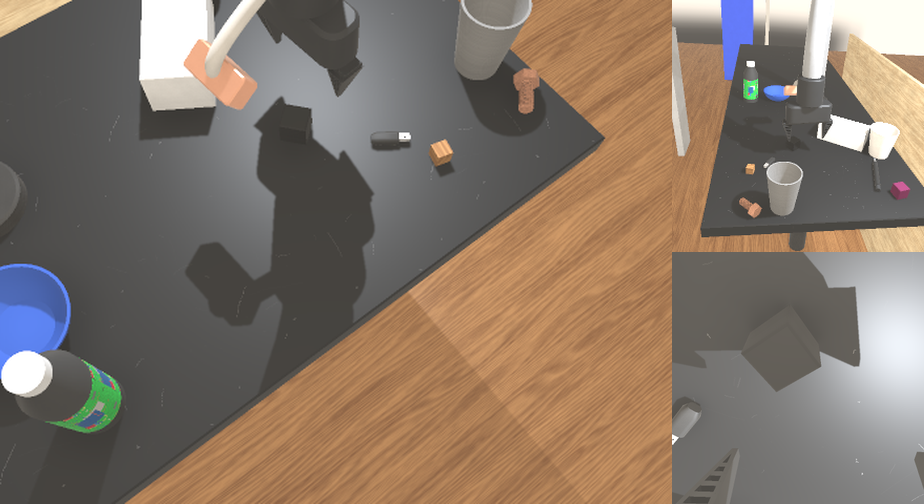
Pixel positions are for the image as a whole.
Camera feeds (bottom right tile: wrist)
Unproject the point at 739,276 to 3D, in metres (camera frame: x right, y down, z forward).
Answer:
(-0.031, -0.054, 0.129)

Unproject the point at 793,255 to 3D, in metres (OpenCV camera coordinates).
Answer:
(-0.002, -0.061, 0.123)

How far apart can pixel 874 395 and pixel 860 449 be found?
0.182ft

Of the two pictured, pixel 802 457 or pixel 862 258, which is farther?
pixel 802 457

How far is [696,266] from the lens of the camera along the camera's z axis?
0.416ft

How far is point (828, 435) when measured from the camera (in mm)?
193

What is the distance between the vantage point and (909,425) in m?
0.185

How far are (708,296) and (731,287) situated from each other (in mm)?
14

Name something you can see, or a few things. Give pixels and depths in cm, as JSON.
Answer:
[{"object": "block", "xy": [782, 350], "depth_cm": 12.0}, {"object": "plug", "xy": [682, 422], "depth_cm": 17.3}]

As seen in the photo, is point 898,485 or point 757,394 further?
point 898,485

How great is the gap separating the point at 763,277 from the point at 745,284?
11 mm

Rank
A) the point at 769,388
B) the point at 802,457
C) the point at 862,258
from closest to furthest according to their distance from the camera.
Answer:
the point at 862,258
the point at 769,388
the point at 802,457

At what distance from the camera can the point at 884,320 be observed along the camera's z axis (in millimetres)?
141

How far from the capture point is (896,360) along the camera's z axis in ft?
0.509

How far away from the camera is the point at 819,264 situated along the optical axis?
0.411 feet

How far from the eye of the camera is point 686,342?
0.151m

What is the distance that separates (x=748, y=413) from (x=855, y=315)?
0.336ft

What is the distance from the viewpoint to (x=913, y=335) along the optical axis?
0.146 meters
